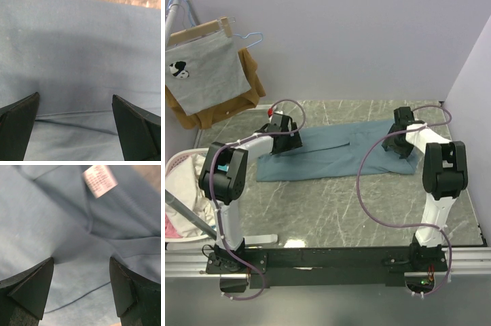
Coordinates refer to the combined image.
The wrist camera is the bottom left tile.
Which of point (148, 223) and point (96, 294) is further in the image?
point (96, 294)

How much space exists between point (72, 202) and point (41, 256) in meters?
0.07

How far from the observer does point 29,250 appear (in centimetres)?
16.3

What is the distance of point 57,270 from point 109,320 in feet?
0.36

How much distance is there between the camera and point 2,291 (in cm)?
6.2

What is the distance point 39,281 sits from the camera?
10.6 centimetres

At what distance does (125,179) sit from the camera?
0.12 meters

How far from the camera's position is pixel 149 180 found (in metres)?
0.12

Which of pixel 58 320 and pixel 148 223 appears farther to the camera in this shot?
pixel 58 320

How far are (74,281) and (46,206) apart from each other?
3.87 inches

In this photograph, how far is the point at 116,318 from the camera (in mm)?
187

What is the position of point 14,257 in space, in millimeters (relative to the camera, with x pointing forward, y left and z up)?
(175, 87, -16)

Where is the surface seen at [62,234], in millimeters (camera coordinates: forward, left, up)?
(147, 20, 12)

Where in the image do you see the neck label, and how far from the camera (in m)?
(100, 180), 0.122 m

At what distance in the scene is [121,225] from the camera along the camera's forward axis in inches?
5.43

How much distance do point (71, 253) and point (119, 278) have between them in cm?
6.9

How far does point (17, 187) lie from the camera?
5.38 inches

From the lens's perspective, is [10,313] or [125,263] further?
[125,263]
